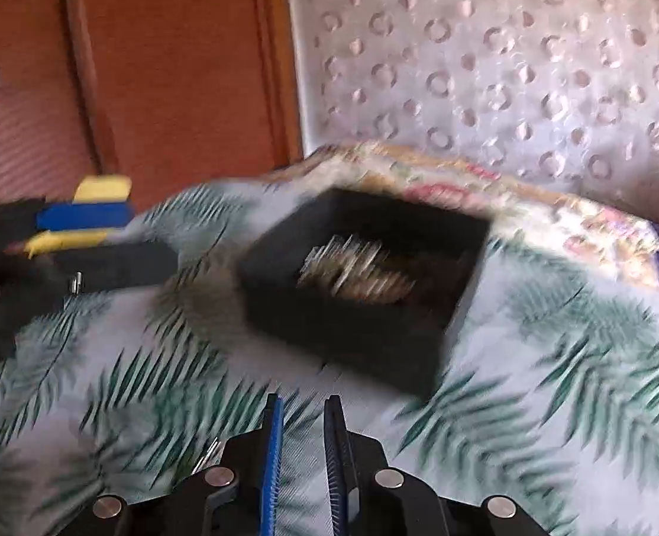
Input: What's the range from the camera to the point at (39, 309) in centimetres? A rough figure will do. Reply in plain English.
Output: 8 cm, roughly.
Input: Estimate depth: the point at (560, 365). I need it in centimetres. A rough figure will do. Reply in plain English.
Output: Its depth is about 19 cm.
Input: the depth at the point at (90, 375) in centimetres? A rough figure will do. Reply in plain English.
Output: It's 21 cm away.
Input: Tell me: the point at (154, 198) or the point at (218, 211), which is nearer the camera? Reply in plain English.
Output: I'd say the point at (218, 211).
Input: Measure how far the point at (39, 309) and the point at (218, 211) are from each other. I need it in centimetres. A rough figure will do. Reply in plain English.
Output: It comes to 34 cm.
